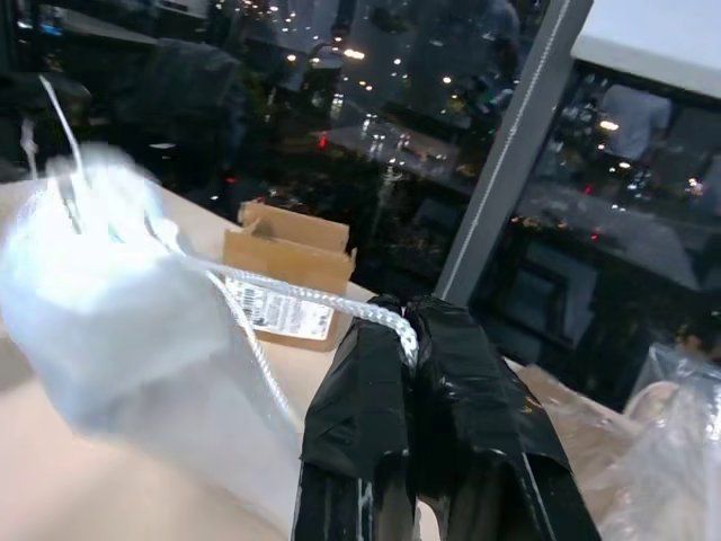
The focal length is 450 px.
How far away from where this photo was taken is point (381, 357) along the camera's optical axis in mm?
67

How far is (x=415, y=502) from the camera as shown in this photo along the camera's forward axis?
0.060 metres

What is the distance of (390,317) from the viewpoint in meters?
0.075

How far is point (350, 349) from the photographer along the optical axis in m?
0.070

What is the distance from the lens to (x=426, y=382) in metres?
0.066

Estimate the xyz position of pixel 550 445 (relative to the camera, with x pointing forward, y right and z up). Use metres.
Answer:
(0.057, 0.025, -0.023)

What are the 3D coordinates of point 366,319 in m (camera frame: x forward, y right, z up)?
(0.076, 0.002, -0.009)

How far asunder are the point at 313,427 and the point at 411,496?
1.6cm

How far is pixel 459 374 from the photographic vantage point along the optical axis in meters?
0.064

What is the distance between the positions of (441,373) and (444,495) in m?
0.016

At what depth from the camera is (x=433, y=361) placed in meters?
0.066

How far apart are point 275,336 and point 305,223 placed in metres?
0.146

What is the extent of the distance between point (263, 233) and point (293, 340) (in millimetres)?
136

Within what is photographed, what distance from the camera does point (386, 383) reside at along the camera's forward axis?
6.3 cm

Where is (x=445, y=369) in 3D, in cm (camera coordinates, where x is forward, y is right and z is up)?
(6.4, 1.3, -1.5)

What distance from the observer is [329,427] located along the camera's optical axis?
5.8 cm
